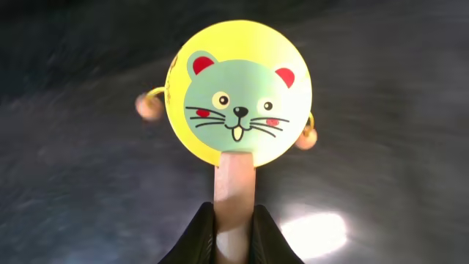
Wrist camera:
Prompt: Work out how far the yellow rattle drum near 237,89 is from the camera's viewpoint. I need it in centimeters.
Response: 8.6 cm

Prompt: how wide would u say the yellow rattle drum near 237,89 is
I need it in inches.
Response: 2.1 in

